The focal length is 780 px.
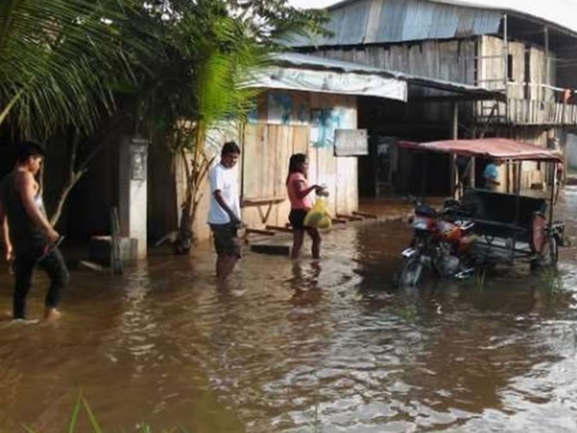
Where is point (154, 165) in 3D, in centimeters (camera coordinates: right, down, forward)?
(-204, -78, 1194)

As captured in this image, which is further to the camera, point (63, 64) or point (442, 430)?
point (63, 64)

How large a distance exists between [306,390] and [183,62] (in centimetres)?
582

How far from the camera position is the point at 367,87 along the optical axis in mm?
15263

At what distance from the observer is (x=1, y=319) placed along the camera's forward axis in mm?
7130

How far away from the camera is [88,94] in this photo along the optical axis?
29.4ft

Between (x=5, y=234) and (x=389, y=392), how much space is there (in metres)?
3.75

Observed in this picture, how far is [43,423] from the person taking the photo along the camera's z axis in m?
4.62

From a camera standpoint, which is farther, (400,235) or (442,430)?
(400,235)

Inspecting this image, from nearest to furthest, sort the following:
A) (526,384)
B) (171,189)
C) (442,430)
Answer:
(442,430)
(526,384)
(171,189)

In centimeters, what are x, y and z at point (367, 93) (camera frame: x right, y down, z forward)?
(153, -239, 1526)

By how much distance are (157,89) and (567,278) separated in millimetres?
5850

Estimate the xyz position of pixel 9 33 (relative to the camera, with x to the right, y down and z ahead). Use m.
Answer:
(-2.41, -1.58, 6.77)

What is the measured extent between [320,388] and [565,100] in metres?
25.5

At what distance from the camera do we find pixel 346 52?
84.9ft

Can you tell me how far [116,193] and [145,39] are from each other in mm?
3340

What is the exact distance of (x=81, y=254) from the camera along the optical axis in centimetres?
1090

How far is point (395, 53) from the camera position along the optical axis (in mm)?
24806

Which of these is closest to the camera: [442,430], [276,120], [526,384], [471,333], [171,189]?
[442,430]

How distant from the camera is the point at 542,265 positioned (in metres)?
10.7

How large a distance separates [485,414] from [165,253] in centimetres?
695

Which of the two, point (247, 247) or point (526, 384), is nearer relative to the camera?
point (526, 384)

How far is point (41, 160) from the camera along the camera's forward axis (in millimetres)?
7114
